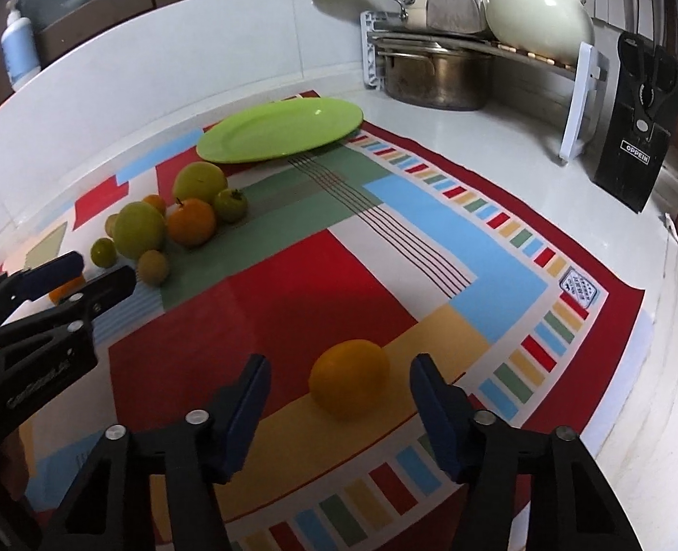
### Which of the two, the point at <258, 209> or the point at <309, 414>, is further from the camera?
the point at <258, 209>

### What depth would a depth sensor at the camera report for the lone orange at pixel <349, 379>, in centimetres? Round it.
approximately 12 centimeters

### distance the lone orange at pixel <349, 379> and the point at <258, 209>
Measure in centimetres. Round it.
approximately 18 centimeters

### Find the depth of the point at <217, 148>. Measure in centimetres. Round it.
approximately 33 centimeters

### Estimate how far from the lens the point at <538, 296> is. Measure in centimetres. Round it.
approximately 16 centimeters

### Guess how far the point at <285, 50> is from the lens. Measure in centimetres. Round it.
approximately 40 centimeters

